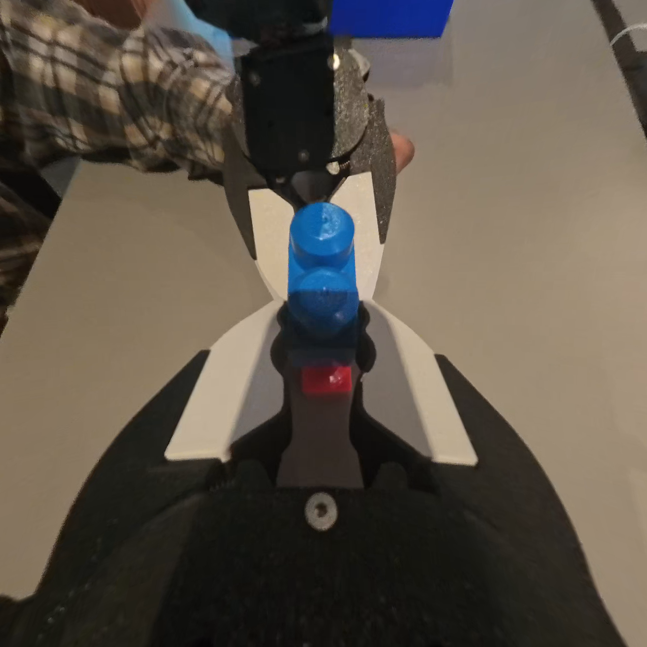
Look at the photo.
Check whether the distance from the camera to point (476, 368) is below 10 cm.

no

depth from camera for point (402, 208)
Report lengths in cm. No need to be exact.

Estimated at 25 cm.

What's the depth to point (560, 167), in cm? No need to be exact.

Around 26 cm.

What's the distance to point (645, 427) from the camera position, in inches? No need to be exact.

About 7 in from the camera.

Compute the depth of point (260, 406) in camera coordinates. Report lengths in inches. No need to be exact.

Maybe 3 in.

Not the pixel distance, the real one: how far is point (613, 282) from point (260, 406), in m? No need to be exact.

roughly 0.30 m

